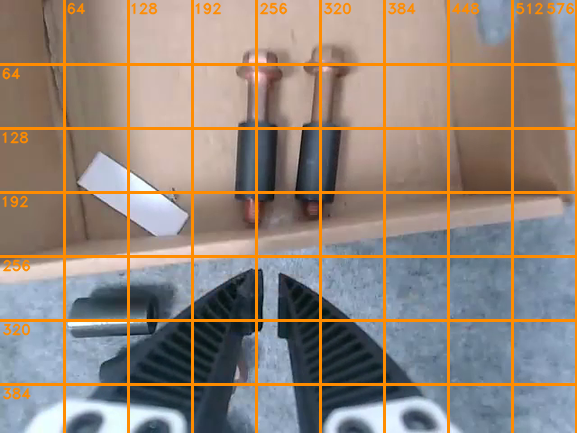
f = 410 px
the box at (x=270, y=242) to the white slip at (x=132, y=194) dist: 93 millimeters.
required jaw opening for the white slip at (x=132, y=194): 19 millimeters.
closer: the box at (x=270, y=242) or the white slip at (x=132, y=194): The box.
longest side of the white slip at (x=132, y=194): 51 millimeters.
